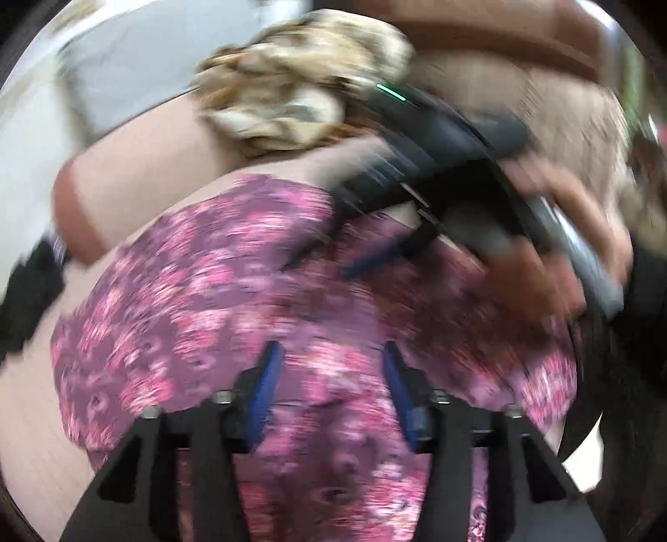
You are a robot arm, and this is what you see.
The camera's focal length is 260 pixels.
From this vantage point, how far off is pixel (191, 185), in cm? 44.2
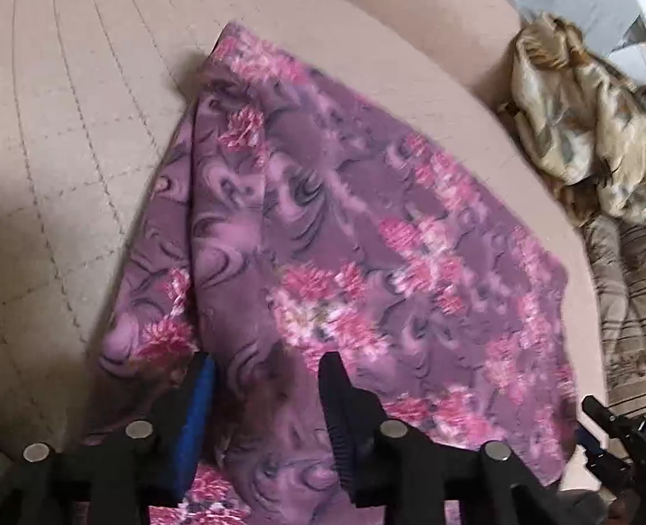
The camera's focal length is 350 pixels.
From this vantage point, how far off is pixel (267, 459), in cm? 10.5
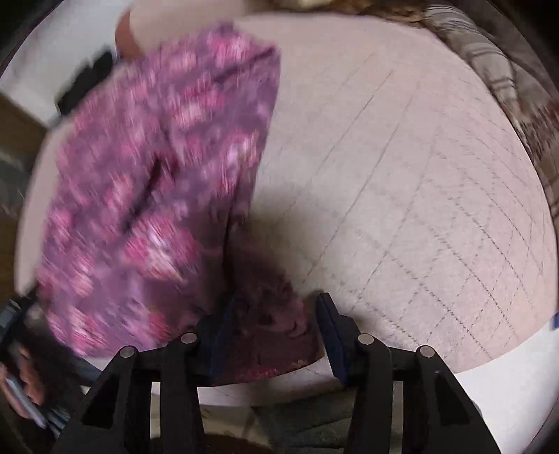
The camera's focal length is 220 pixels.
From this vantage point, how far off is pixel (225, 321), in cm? 8.3
